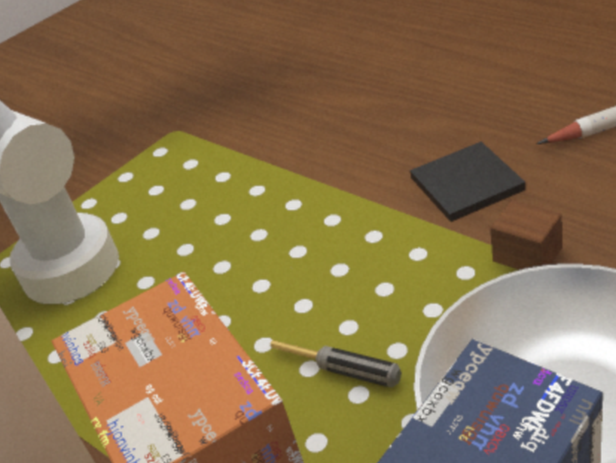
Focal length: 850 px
Q: please estimate depth for pixel x=569, y=423
Give it in cm. Use a full sentence.
A: Pixel x=569, y=423 sits 31.8 centimeters from the camera.
Q: What's the 3D distance the marker located at x=592, y=124 to the screwdriver located at x=348, y=363? Give it in cm. Use a full sentence.
A: Measured point to point, the marker located at x=592, y=124 and the screwdriver located at x=348, y=363 are 31.8 centimeters apart.
Q: Tell me the distance between the camera and the screwdriver located at x=348, y=363. Give it in cm. Use a full sentence.
A: The photo places the screwdriver located at x=348, y=363 at a depth of 56.5 centimeters.
Q: Of the marker located at x=592, y=124 and pixel x=540, y=277, which is a longer way from the camera? Use a full sentence.
A: Checking the marker located at x=592, y=124 against pixel x=540, y=277, the farther from the camera turns out to be the marker located at x=592, y=124.
